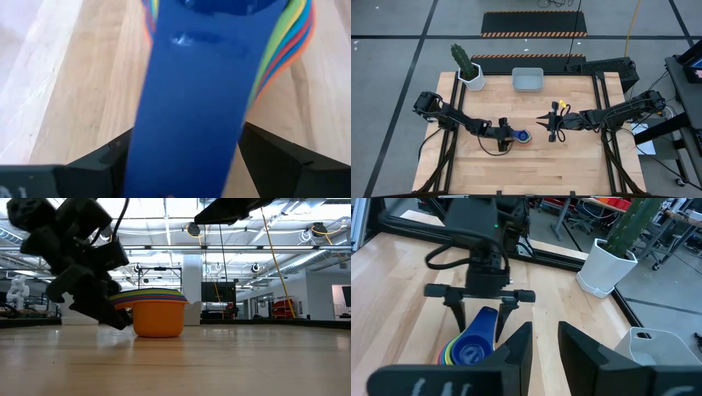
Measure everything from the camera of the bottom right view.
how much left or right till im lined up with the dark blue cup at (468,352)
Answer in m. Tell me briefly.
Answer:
0.091 meters left.
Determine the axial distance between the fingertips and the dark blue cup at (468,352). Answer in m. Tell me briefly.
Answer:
That'd be 0.105 meters.
